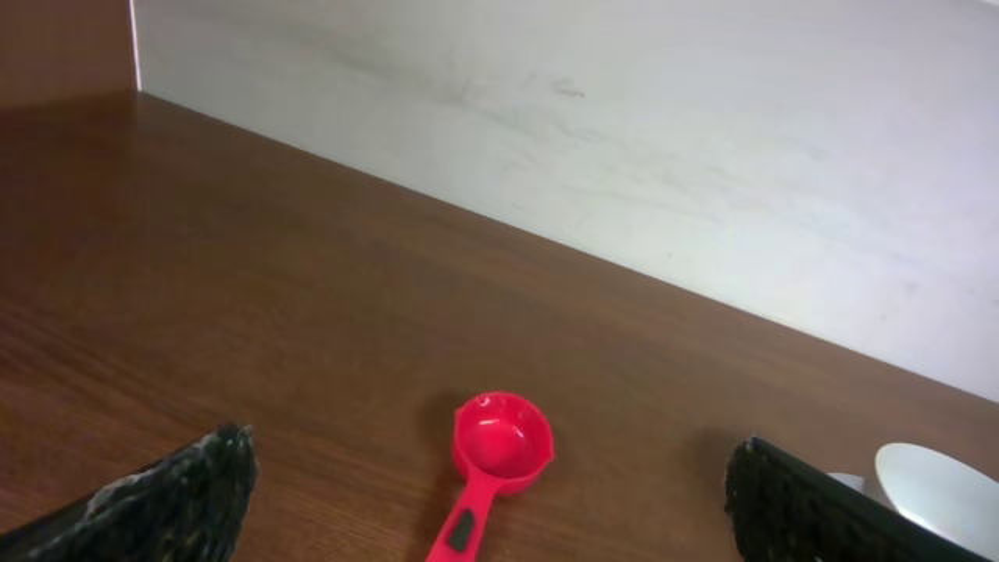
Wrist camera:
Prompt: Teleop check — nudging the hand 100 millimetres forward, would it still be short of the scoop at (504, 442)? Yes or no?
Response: Yes

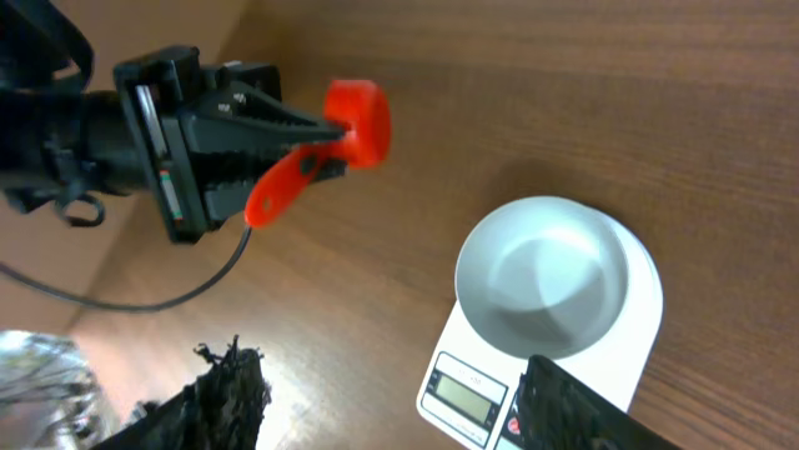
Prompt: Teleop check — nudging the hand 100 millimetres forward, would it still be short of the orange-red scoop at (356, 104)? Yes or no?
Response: Yes

